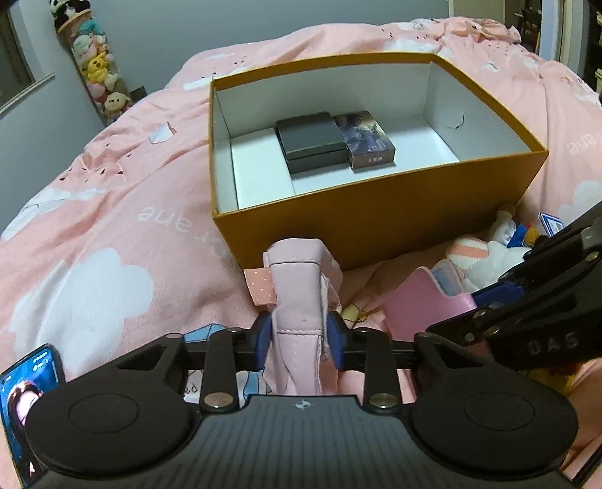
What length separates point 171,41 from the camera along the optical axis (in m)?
1.252

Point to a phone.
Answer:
(26, 395)

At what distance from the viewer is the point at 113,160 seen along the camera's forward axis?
41.8 cm

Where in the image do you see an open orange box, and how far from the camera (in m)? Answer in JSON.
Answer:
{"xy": [376, 218], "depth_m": 0.189}

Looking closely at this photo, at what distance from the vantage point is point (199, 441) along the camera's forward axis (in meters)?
0.046

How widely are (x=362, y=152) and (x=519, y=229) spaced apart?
0.621 ft

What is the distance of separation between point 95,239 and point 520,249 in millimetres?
356

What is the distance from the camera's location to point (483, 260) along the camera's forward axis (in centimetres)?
18.5

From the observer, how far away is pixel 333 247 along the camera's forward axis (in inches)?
8.20

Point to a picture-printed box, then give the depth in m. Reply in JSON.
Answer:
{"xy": [367, 139], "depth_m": 0.314}

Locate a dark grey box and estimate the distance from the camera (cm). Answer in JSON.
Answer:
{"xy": [310, 139], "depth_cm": 30.5}

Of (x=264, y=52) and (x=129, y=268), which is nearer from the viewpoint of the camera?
(x=129, y=268)

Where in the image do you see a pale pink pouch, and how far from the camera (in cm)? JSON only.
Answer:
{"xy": [299, 301], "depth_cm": 14.6}

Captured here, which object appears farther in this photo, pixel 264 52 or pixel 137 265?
pixel 264 52

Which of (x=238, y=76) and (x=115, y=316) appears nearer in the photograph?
(x=115, y=316)

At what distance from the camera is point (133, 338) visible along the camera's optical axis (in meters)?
0.137

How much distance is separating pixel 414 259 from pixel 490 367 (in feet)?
0.631

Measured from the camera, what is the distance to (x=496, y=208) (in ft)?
0.743

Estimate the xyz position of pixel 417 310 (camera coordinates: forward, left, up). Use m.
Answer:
(0.183, -0.080, -0.042)

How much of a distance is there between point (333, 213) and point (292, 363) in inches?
3.67

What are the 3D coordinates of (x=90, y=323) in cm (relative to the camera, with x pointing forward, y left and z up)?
(13.7, 13.6, -4.6)

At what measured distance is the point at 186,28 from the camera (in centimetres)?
121.1
